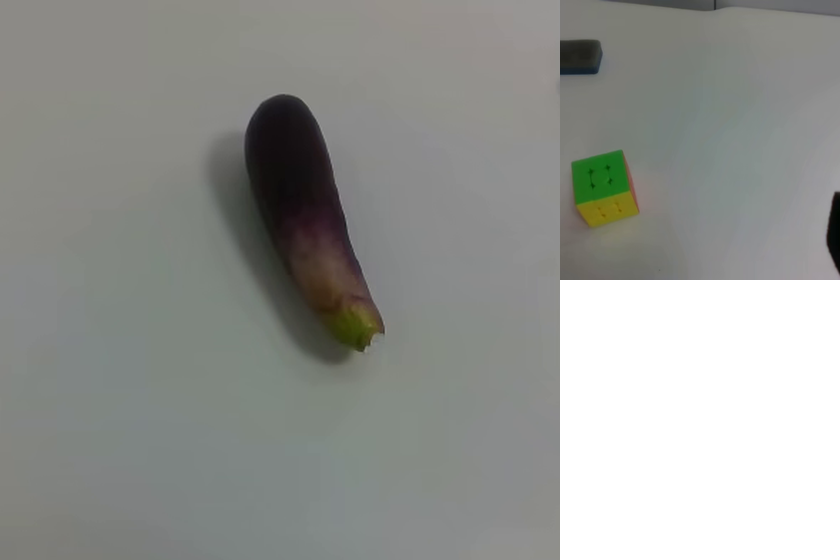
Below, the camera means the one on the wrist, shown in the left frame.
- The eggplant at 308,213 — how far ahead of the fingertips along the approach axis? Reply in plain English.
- Along the tool axis, the eggplant at 308,213 sits beyond the tool tip by 0.307 meters.
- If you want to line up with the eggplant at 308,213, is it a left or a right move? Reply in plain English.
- To line up with the eggplant at 308,213, the gripper must shift right.
